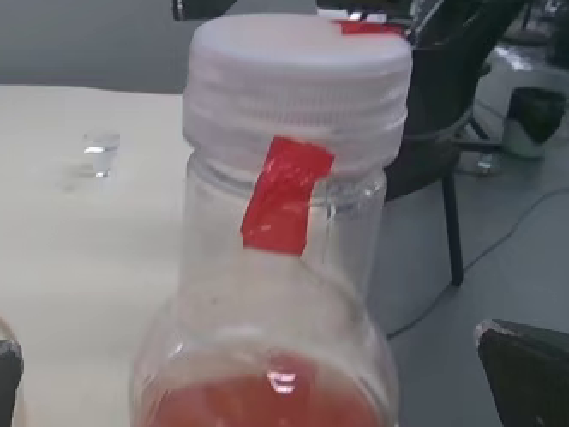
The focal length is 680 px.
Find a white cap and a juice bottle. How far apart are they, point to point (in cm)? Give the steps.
White cap: pixel (269, 76), depth ≈ 10.6 cm
Juice bottle: pixel (263, 381), depth ≈ 14.3 cm
Gap across the image ≈ 5.3 cm
Depth gap = 14.3 - 10.6 = 3.7 cm
Distance = √(gap across the image² + depth gap²) = √(5.3² + 3.7²) = 6.5 cm
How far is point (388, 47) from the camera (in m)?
0.111
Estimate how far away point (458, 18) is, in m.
0.188
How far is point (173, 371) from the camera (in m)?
0.152
